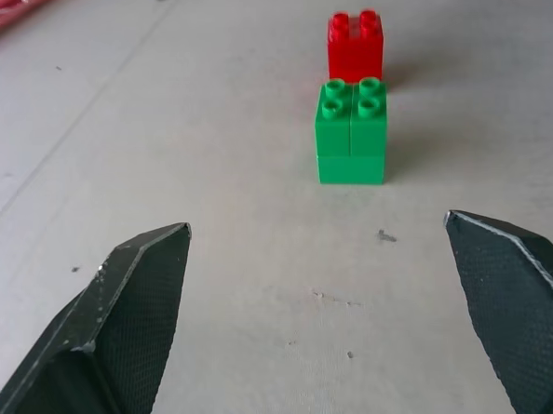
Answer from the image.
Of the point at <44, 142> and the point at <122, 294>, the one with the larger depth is the point at <44, 142>.
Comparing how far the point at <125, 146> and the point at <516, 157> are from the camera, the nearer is the point at <516, 157>.
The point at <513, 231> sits 7.6 centimetres from the camera.
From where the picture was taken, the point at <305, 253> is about 15.8 centimetres away.
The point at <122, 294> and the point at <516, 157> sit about 18.3 centimetres from each other.
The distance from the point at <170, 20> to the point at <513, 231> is 36.2 centimetres.
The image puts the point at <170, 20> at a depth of 35.1 centimetres.
